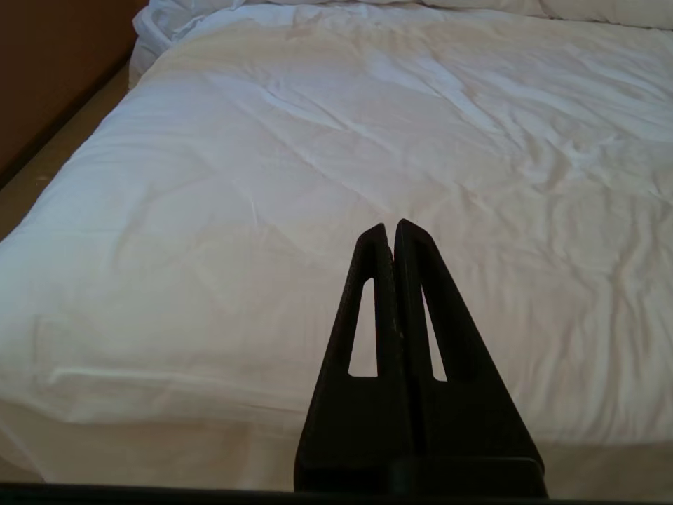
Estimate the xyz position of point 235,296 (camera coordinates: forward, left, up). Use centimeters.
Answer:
(42.8, 9.3, -4.1)

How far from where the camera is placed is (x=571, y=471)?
0.390 m

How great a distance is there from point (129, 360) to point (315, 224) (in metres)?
0.225

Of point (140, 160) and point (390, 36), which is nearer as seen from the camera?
point (140, 160)

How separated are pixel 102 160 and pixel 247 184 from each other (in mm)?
203

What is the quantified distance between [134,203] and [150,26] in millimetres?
804

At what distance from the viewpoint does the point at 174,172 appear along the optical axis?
56.7 cm

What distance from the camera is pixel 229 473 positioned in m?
0.435

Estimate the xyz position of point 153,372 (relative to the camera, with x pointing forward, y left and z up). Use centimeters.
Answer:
(39.3, 15.7, -10.3)

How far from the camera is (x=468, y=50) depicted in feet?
3.035

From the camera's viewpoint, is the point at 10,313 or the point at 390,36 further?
the point at 390,36

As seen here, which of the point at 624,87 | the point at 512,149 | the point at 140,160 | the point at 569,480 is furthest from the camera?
the point at 624,87

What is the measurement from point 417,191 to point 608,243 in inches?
8.75

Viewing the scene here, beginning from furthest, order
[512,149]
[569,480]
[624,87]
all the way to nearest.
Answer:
[624,87], [512,149], [569,480]

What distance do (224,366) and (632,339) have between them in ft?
1.211

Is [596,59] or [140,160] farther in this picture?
[596,59]

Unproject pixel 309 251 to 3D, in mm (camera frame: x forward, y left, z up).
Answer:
(473, 28, 1)

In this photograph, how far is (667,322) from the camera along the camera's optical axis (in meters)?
0.421

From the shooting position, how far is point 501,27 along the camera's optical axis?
41.03 inches

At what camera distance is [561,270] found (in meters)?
0.461

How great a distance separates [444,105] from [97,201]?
52.4 cm

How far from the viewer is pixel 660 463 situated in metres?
0.381

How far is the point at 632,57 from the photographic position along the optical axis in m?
0.950
